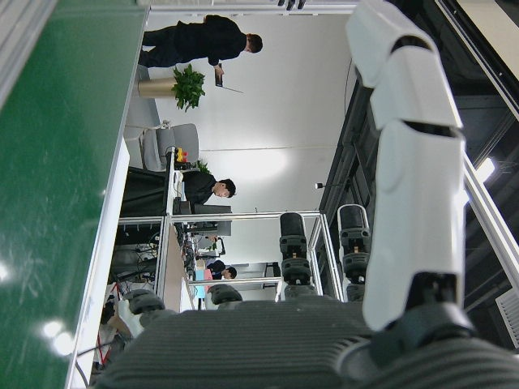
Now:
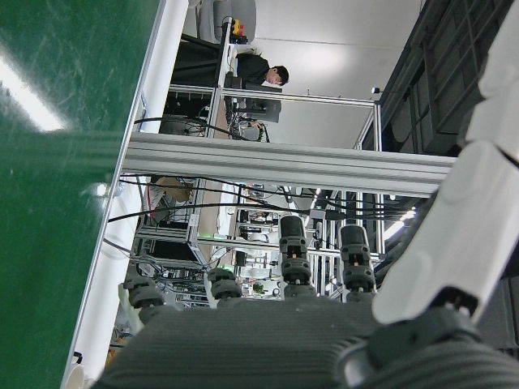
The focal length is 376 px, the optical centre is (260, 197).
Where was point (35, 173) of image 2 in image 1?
out of view
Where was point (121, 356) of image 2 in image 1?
on the gripper
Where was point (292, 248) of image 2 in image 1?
on the gripper
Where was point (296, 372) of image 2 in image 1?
on the gripper
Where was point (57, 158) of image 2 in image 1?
out of view
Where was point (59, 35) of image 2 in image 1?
out of view
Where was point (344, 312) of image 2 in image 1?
on the gripper
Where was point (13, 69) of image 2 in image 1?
out of view
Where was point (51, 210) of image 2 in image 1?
out of view
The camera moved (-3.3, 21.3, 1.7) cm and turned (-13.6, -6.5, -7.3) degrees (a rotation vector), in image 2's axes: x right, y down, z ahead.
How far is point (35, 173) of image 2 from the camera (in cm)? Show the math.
In image 1: out of view, so can't triangulate
Estimated depth ≈ 25.6 cm
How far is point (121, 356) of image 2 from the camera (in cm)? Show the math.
In image 1: it moves with the camera, so can't triangulate
Estimated depth ≈ 9.3 cm
